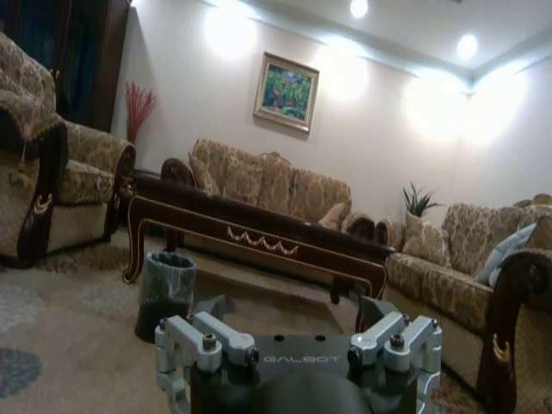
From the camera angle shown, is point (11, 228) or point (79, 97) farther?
point (79, 97)

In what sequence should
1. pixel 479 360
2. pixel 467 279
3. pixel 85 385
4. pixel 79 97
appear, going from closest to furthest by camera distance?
pixel 85 385 → pixel 479 360 → pixel 467 279 → pixel 79 97

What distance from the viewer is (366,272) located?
178.3 centimetres

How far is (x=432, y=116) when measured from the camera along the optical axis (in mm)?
3870

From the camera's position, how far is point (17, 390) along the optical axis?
796 mm

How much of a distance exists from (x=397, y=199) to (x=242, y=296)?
8.900ft

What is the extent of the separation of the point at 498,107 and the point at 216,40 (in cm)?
360.2

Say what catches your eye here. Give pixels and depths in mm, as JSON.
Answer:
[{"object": "table", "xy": [259, 231], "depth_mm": 1738}, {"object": "trash bin", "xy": [166, 292], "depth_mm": 1176}]

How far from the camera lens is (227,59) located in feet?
12.089

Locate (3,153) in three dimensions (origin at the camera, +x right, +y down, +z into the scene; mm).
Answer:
(-1412, -219, 1424)

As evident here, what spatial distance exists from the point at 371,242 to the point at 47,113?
188.1 cm

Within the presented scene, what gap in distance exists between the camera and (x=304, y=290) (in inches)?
102.82

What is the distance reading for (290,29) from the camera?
3.744 meters

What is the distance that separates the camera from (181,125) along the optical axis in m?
3.650

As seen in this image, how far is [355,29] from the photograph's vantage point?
12.279 ft

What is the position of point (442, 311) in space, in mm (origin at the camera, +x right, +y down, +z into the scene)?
(1067, 490, 1784)

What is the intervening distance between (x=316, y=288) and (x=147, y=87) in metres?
2.864

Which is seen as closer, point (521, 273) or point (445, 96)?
point (521, 273)
